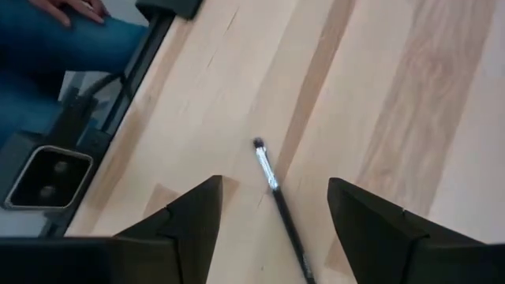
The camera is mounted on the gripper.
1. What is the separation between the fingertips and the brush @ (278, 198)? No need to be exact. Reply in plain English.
It's 7 cm.
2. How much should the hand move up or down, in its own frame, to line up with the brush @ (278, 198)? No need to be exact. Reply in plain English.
Move 4 cm down.
